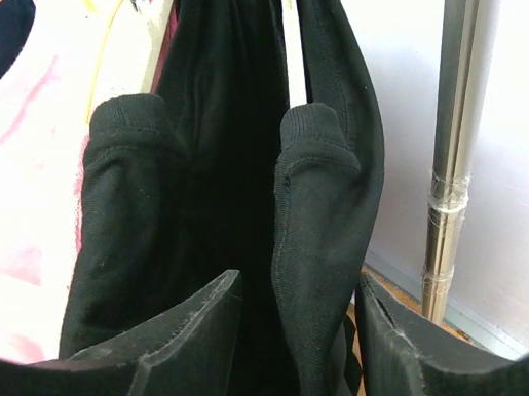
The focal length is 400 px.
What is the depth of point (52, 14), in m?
0.244
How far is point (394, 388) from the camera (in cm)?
7.7
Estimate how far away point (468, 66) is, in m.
0.158
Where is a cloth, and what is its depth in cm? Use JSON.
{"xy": [158, 234], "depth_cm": 15.9}
